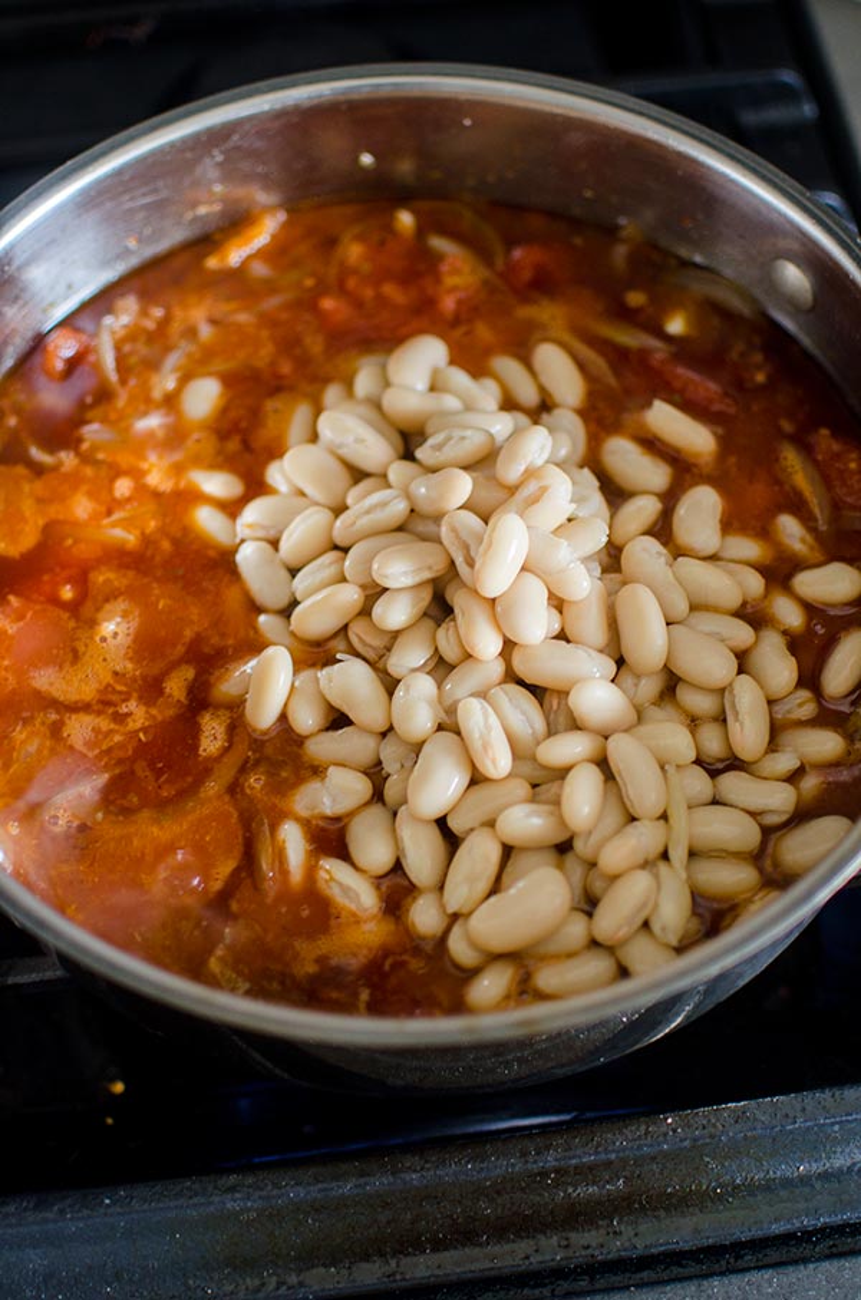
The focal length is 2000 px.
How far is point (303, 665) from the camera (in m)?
0.43
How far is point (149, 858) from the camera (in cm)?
41.0
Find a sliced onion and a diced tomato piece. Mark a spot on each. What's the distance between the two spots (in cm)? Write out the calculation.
Sliced onion: pixel (716, 290), depth ≈ 48.1 cm
Diced tomato piece: pixel (690, 383), depth ≈ 46.8 cm
Offset in the image plane ≈ 2.5 cm
Depth offset = 48.1 − 46.8 = 1.3 cm
Total distance = √(offset in the image plane² + depth offset²) = √(2.5² + 1.3²) = 2.8 cm
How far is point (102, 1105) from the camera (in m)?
0.42
